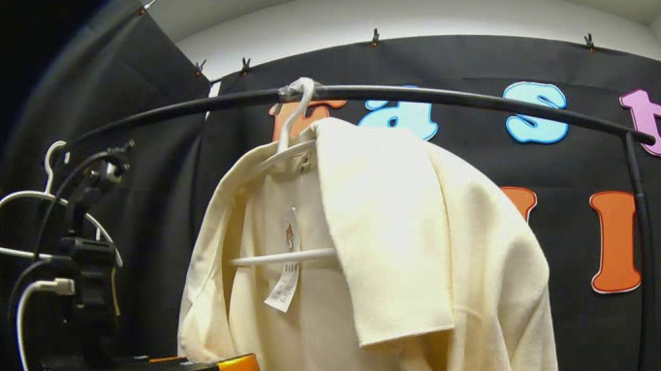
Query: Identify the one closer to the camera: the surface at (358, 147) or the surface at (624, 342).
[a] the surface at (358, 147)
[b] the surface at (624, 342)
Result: [a] the surface at (358, 147)
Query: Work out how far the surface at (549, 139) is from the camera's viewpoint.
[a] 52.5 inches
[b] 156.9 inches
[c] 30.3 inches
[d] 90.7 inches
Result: [c] 30.3 inches
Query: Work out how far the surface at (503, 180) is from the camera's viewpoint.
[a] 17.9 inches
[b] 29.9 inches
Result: [b] 29.9 inches
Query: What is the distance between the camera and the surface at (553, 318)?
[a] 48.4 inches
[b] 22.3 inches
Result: [b] 22.3 inches
